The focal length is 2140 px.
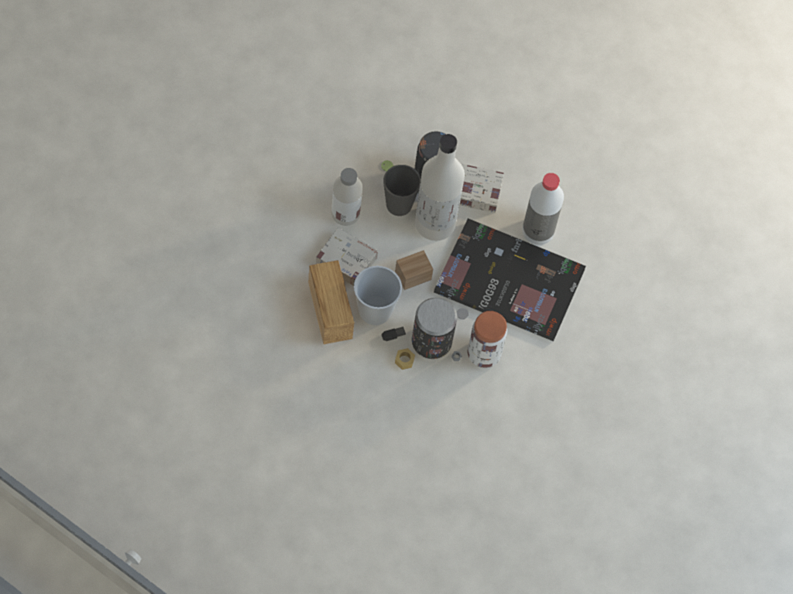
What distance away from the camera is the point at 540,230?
3.914 meters

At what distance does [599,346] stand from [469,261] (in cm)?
28.5

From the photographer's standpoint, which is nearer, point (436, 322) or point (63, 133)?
point (436, 322)

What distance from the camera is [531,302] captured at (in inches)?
153.35

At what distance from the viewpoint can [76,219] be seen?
3929mm

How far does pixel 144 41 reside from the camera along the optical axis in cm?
410.5

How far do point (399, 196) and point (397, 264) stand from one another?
0.165 m

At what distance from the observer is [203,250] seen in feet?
12.848

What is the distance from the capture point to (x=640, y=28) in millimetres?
4188

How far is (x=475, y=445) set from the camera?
378.1 centimetres

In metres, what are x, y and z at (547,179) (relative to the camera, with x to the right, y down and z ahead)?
(0.268, -0.209, 3.803)

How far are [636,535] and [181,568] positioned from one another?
31.08 inches

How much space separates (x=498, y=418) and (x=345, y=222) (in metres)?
0.470

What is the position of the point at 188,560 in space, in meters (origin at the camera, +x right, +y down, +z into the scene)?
(-0.356, 0.451, 3.655)

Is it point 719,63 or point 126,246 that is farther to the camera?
point 719,63

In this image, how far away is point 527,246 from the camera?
394.5 centimetres
